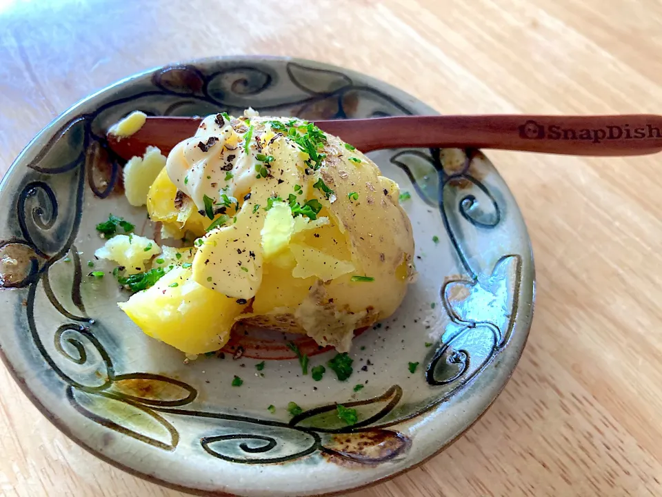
The distance from the boiled potato at [278, 234] to the yellow potato chunk at [183, 313] is 37 mm.
Edge to edge, the boiled potato at [278, 234] spans 63 mm.
The estimated depth of the yellow potato chunk at [183, 313] from the camera is 218 mm.
The true width of the yellow potato chunk at [183, 313] is 23 mm.
